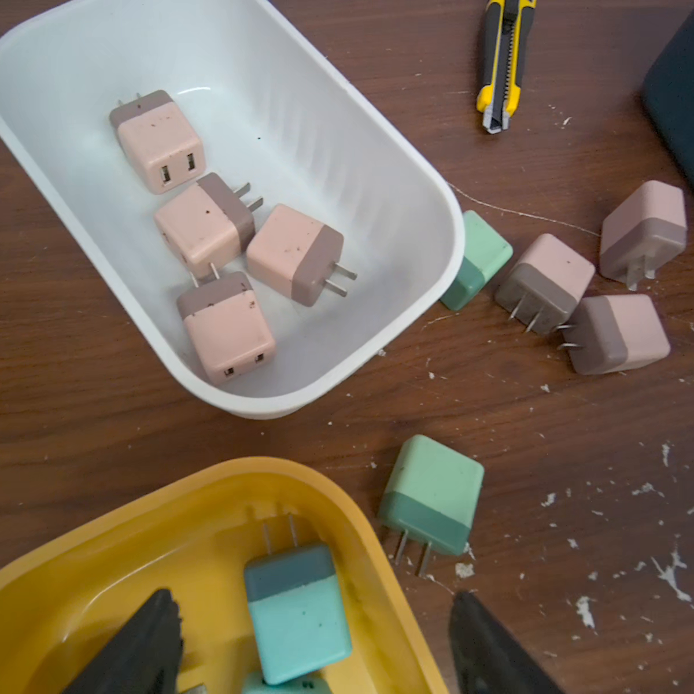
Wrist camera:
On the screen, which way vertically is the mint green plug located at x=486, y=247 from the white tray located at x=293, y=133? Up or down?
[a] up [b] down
b
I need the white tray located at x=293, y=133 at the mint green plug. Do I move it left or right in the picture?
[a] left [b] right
b
